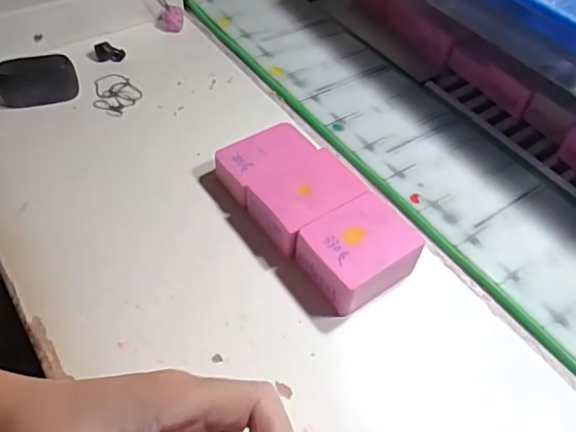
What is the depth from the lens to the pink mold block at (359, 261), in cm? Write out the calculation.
Edge pixels: (312, 280), (404, 219)
Physical span across the line of sight ≈ 7.4 cm
Span in pixels = √((404 − 312)² + (280 − 219)²) = 110 px
Focal length ≈ 520 px
Distance from the camera = focal length × physical span / span in pixels = 520 × 7.4 / 110 = 35.0 cm
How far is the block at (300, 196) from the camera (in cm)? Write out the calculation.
Edge pixels: (215, 154), (295, 245)
Physical span across the line of sight ≈ 8.7 cm
Span in pixels = √((295 − 215)² + (245 − 154)²) = 121 px
Distance from the camera = focal length × physical span / span in pixels = 520 × 8.7 / 121 = 37.4 cm
